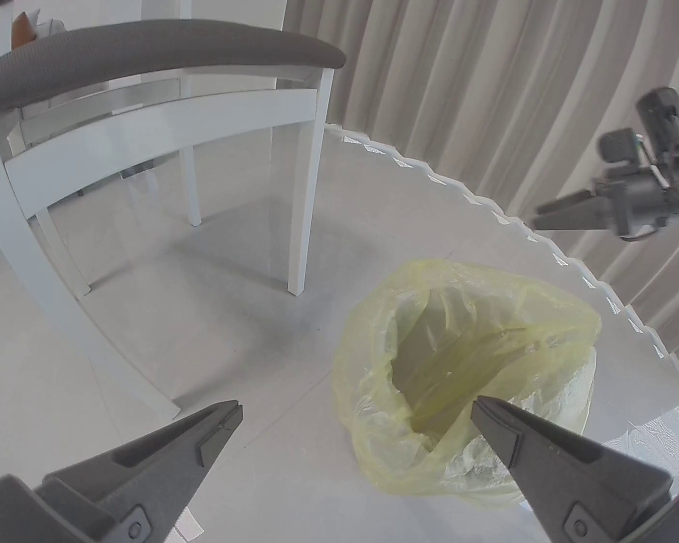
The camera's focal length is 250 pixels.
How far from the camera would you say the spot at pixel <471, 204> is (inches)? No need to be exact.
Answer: From the lens, the spot at pixel <471, 204> is about 44 inches away.
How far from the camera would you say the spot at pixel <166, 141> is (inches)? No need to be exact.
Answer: From the lens, the spot at pixel <166, 141> is about 6 inches away.
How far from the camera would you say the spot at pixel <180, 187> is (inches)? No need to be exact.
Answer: From the lens, the spot at pixel <180, 187> is about 31 inches away.
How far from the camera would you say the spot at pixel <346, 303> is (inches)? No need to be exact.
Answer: From the lens, the spot at pixel <346, 303> is about 22 inches away.
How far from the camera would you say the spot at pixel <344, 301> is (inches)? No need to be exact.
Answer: From the lens, the spot at pixel <344, 301> is about 22 inches away.
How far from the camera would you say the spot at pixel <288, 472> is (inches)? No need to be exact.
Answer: From the lens, the spot at pixel <288, 472> is about 12 inches away.
